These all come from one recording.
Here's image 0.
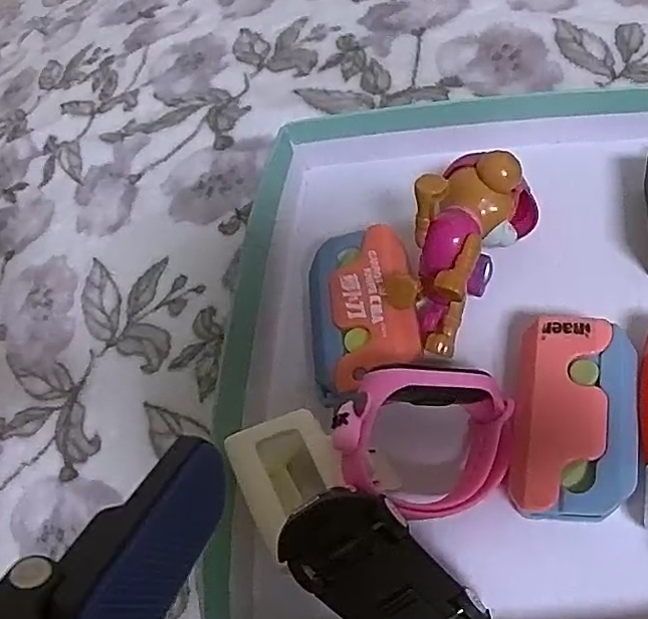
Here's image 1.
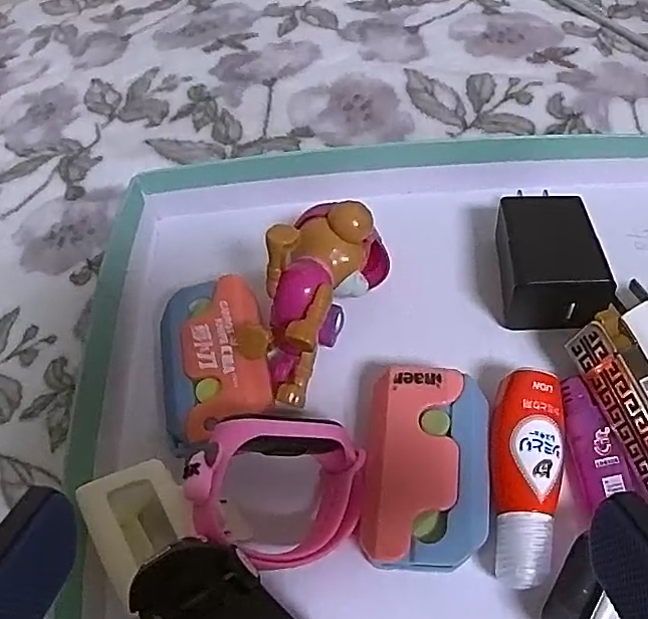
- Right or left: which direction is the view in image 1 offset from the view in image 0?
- right
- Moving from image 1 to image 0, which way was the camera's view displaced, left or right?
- left
